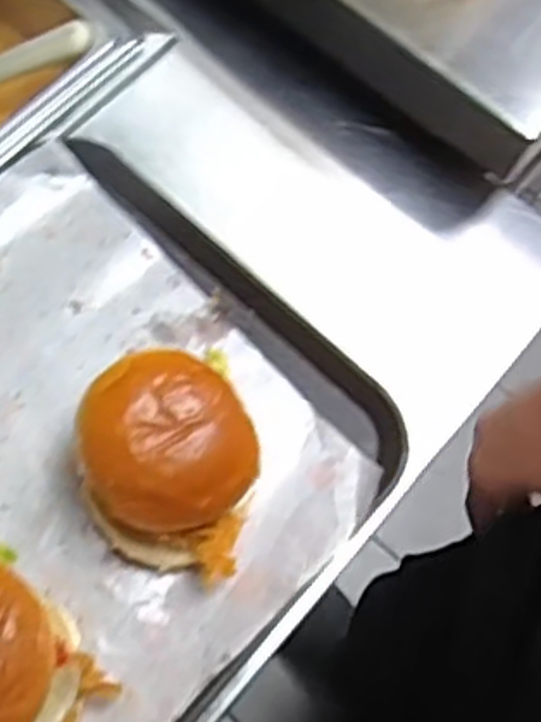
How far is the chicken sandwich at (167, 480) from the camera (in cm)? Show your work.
Opposite edges: (167, 348), (167, 572)
Real size ~ 11.7 cm
Apparent size = 572 - 348 = 224 px
Focal length ~ 970 px
Distance = focal length * real size / apparent size = 970 * 11.7 / 224 = 50.7 cm
